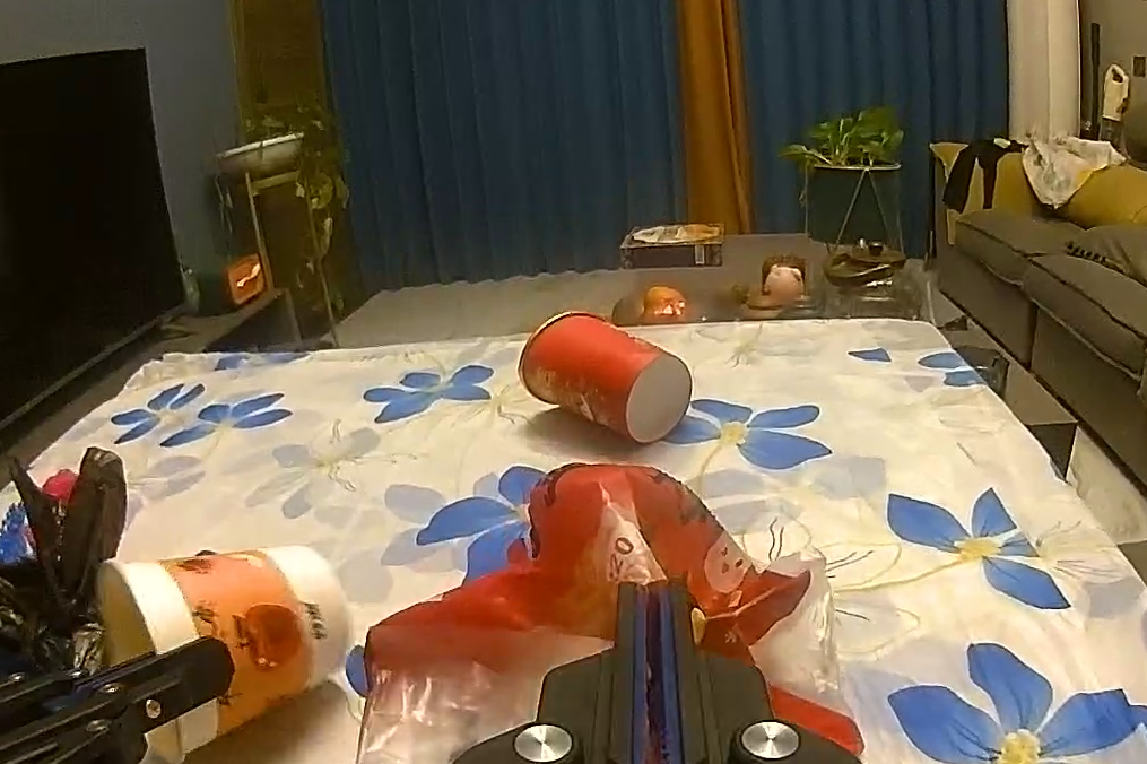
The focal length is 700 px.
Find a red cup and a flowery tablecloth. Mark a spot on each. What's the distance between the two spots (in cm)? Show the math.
Red cup: at (605, 374), depth ≈ 39.5 cm
Flowery tablecloth: at (991, 601), depth ≈ 26.6 cm
Gap in the image plane ≈ 20.0 cm
Depth gap = 39.5 − 26.6 = 12.9 cm
Straight-line distance = √(gap in the image plane² + depth gap²) = √(20.0² + 12.9²) = 23.8 cm
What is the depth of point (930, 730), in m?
0.214
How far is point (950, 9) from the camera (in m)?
2.668
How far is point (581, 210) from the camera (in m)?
3.232
